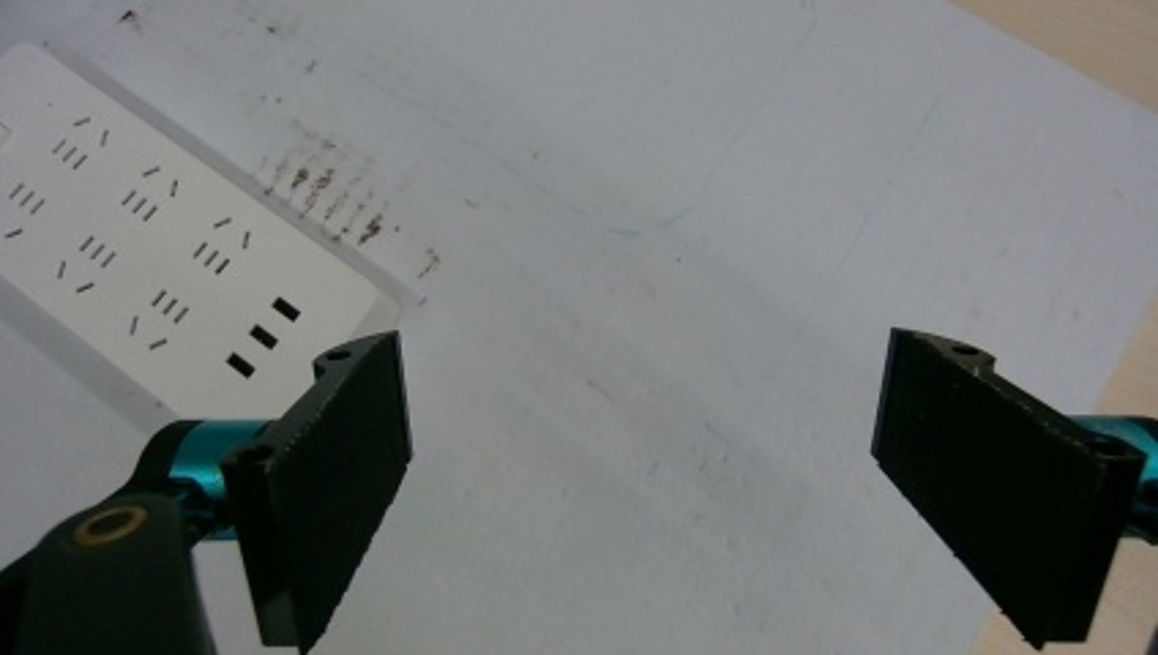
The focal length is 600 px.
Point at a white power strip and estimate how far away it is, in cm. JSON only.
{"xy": [206, 298], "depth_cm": 24.0}
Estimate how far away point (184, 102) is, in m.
0.29
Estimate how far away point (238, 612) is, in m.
0.24
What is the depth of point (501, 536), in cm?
24.5
